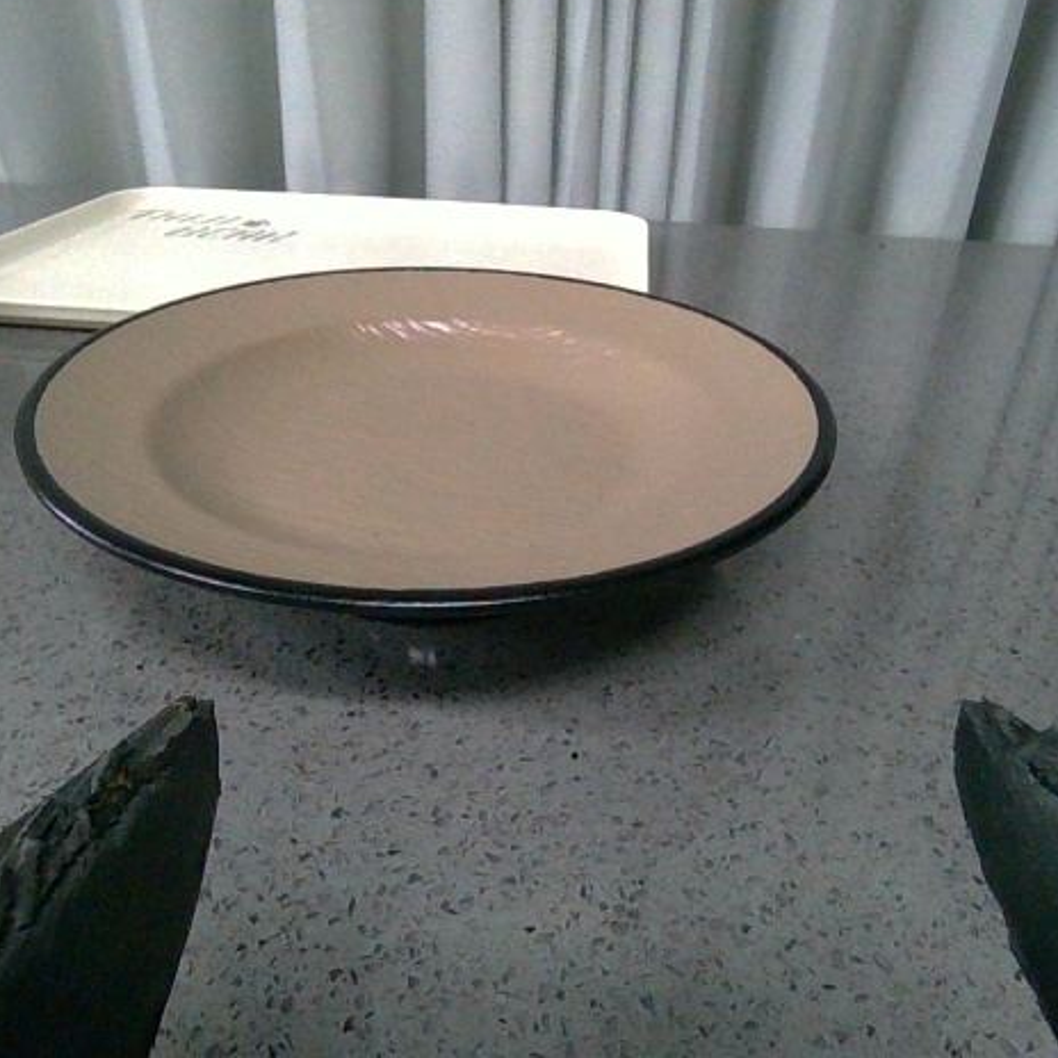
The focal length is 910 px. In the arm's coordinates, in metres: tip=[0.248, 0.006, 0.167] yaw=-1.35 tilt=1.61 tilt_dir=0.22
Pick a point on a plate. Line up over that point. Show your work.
Plate: pixel (427, 420)
Going straight down, the gripper lands: below the image
Error right in the image ≈ -0.032 m
Error up in the image ≈ 0.207 m
Image right, in the arm's axes = (cos(yaw), sin(yaw)) = (cos(-1.35), sin(-1.35)) = (0.219, -0.976)
Image up, in the arm's axes = (-sin(yaw), cos(yaw)) = (0.976, 0.219)
Move = error right · image right + error up · image up = -0.032 · (0.219, -0.976) + 0.207 · (0.976, 0.219) = (0.195, 0.077) m
Goal = tip + move = (0.248, 0.006) + (0.195, 0.077) = (0.443, 0.083) m
Length of the move = √(0.195² + 0.077²) = 0.210 m
Already lined up (within 0.02 m)? 0.210 ≥ 0.02, so no
